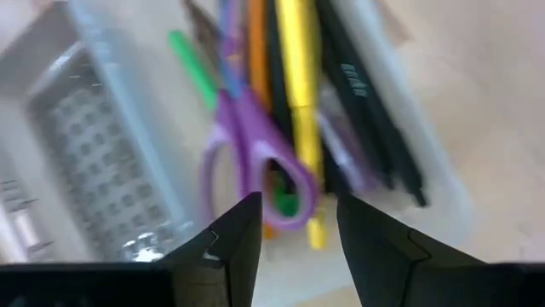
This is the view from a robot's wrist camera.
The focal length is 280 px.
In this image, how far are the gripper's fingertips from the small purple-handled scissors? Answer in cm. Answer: 4.9 cm
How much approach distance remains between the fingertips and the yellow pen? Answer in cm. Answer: 4.1 cm
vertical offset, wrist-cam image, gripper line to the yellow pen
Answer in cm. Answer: 5.5 cm up
